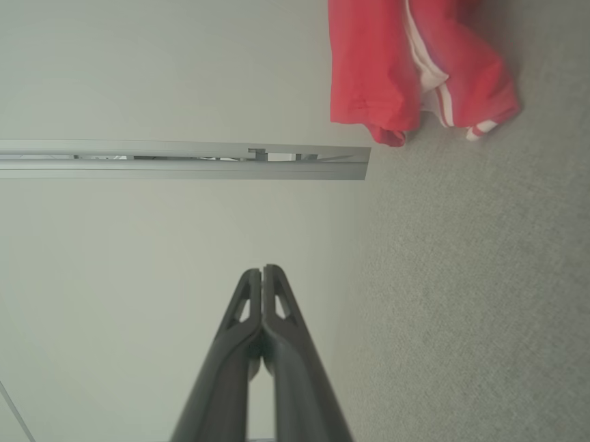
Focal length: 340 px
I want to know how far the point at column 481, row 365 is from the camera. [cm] 20.2
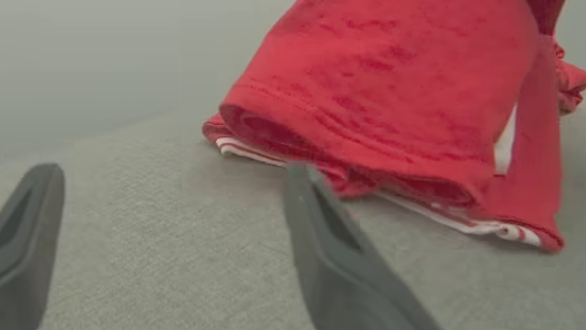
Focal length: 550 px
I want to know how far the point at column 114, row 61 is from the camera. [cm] 62.7
